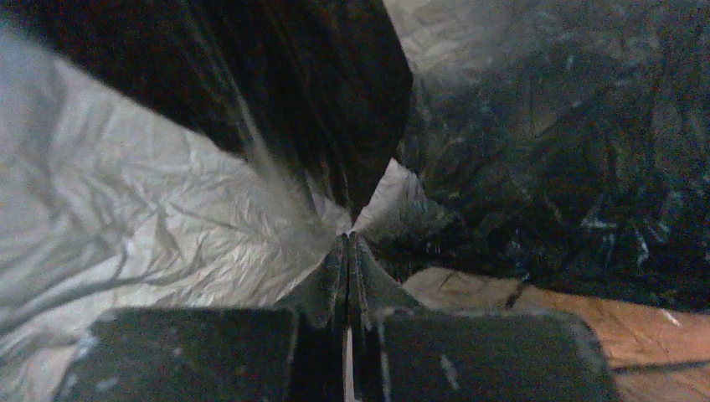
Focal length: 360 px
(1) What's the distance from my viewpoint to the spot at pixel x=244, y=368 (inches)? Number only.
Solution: 1.2
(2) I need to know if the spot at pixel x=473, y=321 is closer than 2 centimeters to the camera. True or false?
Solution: False
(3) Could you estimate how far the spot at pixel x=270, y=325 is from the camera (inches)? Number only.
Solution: 1.3
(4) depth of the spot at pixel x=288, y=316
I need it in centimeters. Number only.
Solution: 3.5
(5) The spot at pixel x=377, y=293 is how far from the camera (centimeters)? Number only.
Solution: 8.6
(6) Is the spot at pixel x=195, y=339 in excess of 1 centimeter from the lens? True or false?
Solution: True
